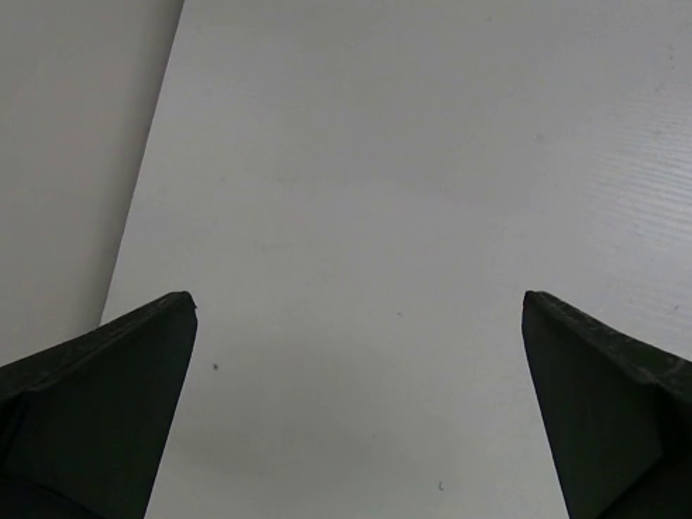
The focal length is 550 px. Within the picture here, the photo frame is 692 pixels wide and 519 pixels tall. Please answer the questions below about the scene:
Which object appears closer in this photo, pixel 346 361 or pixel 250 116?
pixel 346 361

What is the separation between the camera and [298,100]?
0.345 meters

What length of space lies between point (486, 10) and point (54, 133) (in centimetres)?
25.9

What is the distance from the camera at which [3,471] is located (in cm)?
7.8

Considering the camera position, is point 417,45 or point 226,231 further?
point 226,231

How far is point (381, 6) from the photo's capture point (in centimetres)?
33.2

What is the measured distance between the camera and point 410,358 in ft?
1.045

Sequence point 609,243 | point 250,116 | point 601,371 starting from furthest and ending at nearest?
point 250,116 → point 609,243 → point 601,371

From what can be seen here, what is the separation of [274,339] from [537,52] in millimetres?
229

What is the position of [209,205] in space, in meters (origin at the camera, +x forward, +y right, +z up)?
(0.360, -0.088, 0.035)

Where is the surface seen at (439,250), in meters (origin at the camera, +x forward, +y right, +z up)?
(0.316, 0.054, 0.005)

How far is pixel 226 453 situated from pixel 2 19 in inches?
10.48

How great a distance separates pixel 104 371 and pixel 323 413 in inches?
9.45

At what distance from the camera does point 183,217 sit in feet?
1.197

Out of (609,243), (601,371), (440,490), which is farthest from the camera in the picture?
(440,490)

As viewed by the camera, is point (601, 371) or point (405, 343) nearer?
point (601, 371)

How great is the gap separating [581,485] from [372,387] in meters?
0.221

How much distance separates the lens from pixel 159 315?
131 mm

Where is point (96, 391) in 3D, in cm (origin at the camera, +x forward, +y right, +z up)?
(10.2, -4.5, -2.4)

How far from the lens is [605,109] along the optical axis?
293mm

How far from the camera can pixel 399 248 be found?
0.323 metres

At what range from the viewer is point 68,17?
12.00 inches

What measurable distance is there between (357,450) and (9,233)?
23.0 centimetres
